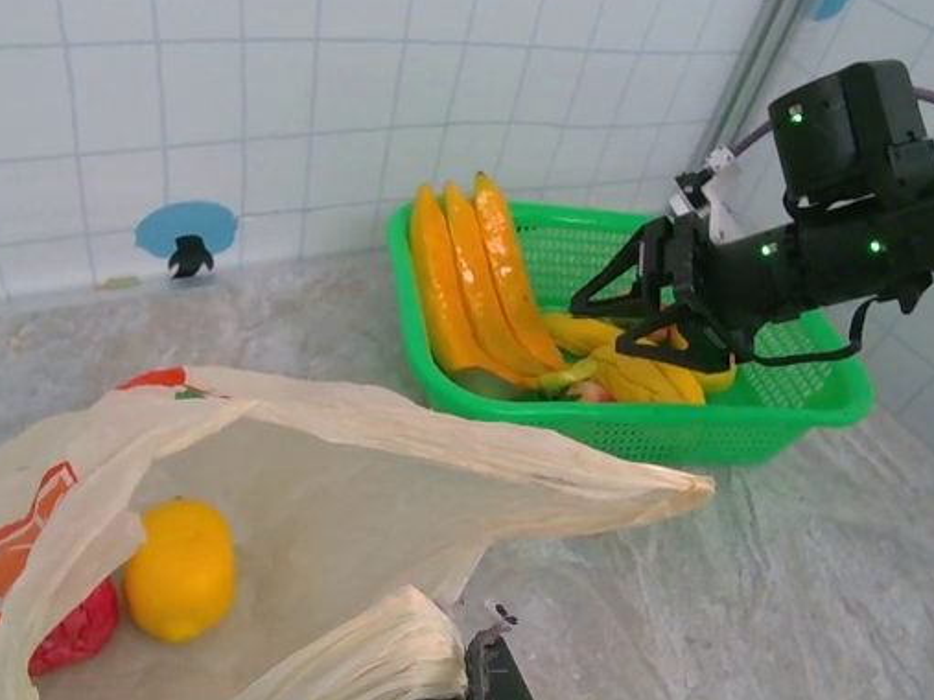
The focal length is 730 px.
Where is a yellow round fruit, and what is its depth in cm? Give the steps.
Location: (179, 579)
Opposite edges: (179, 500), (179, 641)
Apparent size = 641 − 500 = 141 px
Actual size ≈ 8.1 cm
Distance from the camera = focal length × actual size ÷ apparent size = 730 × 8.1 ÷ 141 = 41.9 cm
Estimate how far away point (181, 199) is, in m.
0.62
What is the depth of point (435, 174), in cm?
73.7
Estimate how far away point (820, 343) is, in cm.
61.0
